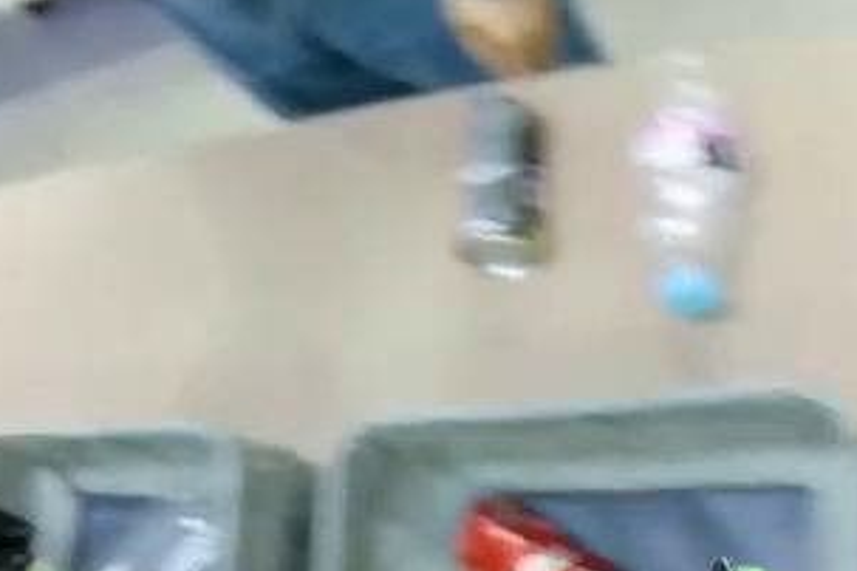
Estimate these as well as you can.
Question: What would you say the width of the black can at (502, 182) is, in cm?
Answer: 5.3

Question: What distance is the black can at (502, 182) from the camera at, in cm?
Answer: 64.8

